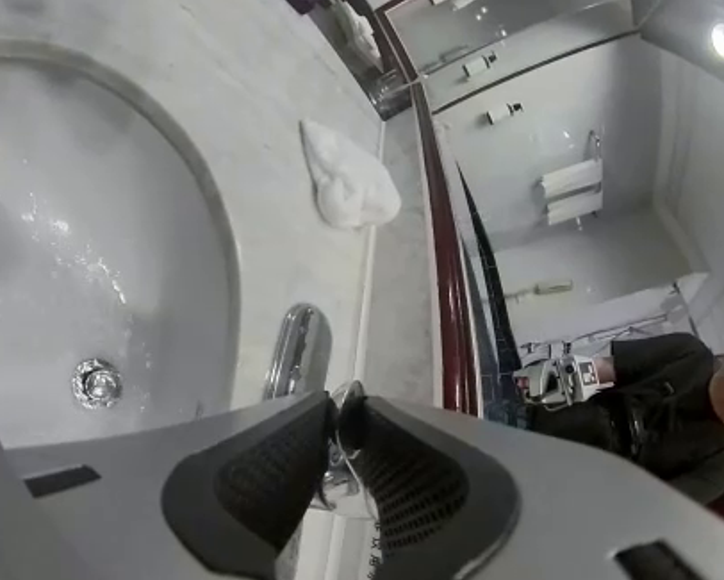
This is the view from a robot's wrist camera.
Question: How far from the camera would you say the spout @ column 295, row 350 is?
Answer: ~9.2 inches

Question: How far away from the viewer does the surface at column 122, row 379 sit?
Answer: ~4.7 inches

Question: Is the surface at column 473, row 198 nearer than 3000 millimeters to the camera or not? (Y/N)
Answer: Y

